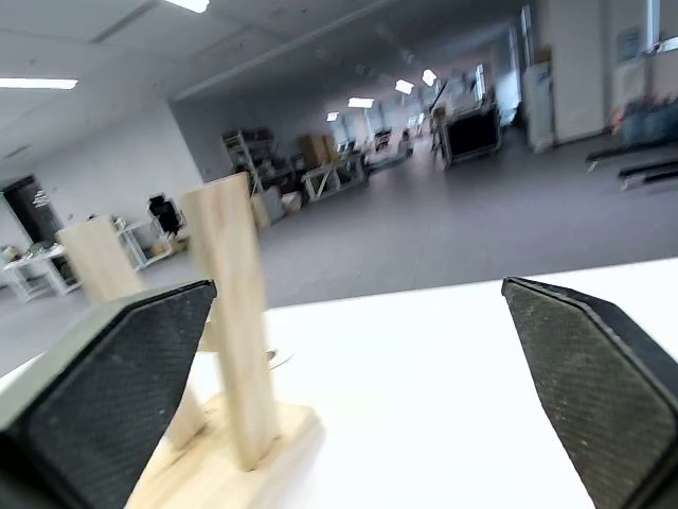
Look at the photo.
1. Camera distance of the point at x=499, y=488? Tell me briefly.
I'd say 21.9cm.
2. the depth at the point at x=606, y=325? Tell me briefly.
It's roughly 6.5cm from the lens.
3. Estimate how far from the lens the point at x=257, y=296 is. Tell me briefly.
It's 25.5cm away.
